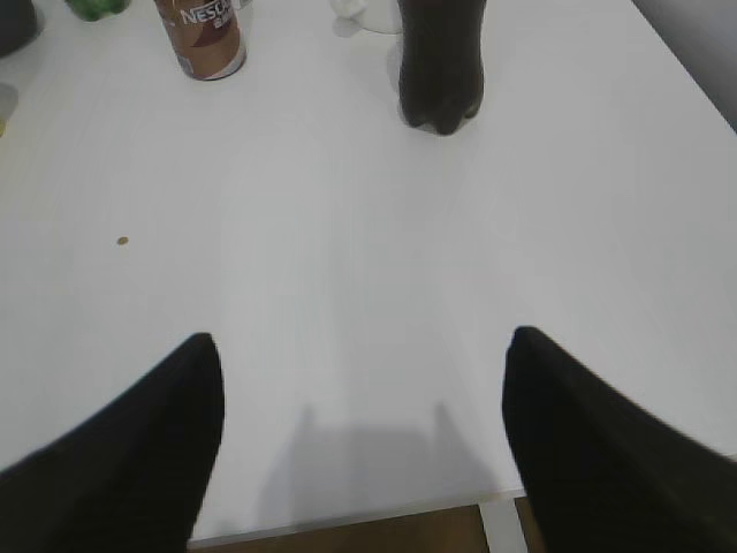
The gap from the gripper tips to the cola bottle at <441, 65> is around 25.5 centimetres.
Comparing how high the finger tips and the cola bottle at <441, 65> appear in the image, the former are lower.
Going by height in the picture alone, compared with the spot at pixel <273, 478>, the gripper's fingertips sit higher.
